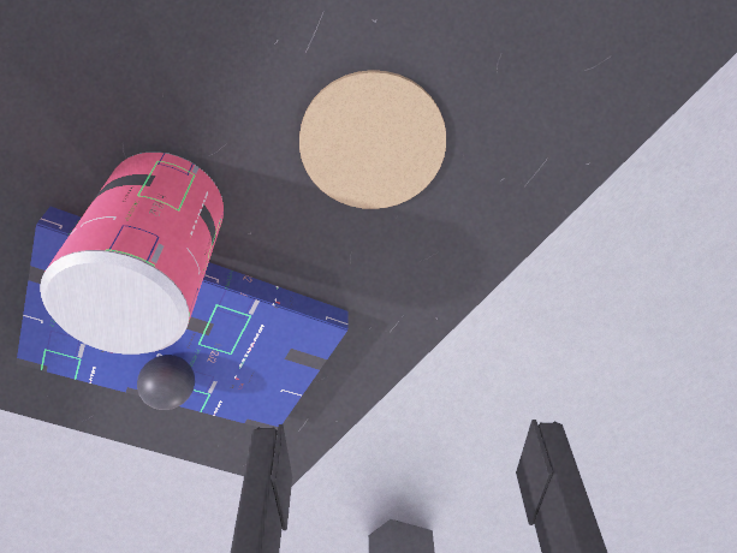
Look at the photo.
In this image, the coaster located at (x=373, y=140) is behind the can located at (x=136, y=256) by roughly 7.1 centimetres.
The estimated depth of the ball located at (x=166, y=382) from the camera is 40.2 centimetres.
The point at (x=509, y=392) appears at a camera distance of 200.7 centimetres.
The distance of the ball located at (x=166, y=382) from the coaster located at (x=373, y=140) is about 23.6 centimetres.
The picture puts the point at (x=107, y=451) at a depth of 220.2 centimetres.
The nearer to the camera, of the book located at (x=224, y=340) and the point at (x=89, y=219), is the point at (x=89, y=219).
